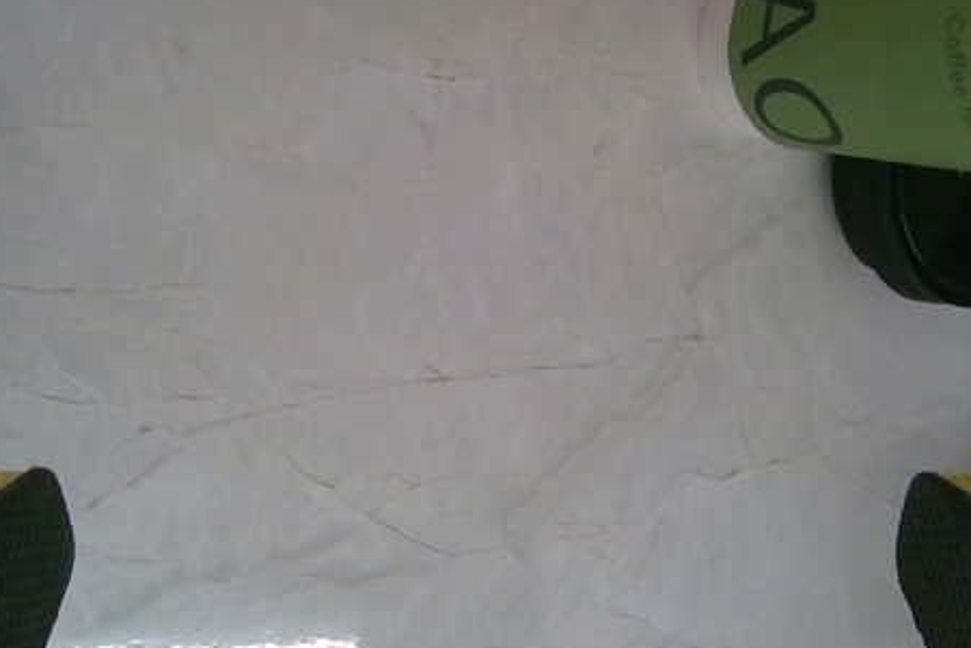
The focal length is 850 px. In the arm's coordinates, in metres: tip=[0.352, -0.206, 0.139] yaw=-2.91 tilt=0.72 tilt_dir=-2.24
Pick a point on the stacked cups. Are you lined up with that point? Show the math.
Stacked cups: pixel (944, 24)
Going straight down, the gripper lands at: (183, 342)
Offset right in the image: about 0.149 m
Offset up in the image: about 0.072 m
Image right, in the arm's axes = (cos(yaw), sin(yaw)) = (cos(-2.91), sin(-2.91)) = (-0.973, -0.230)
Image up, in the arm's axes = (-sin(yaw), cos(yaw)) = (0.230, -0.973)
Move = offset right * image right + offset up * image up = 0.149 * (-0.973, -0.230) + 0.072 * (0.230, -0.973) = (-0.128, -0.104) m
Target = tip + move = (0.352, -0.206) + (-0.128, -0.104) = (0.224, -0.310) m
Distance to move = sqrt((-0.128)^2 + (-0.104)^2) = 0.165 m
Lined up (within 0.02 m)? 0.165 >= 0.02, so no
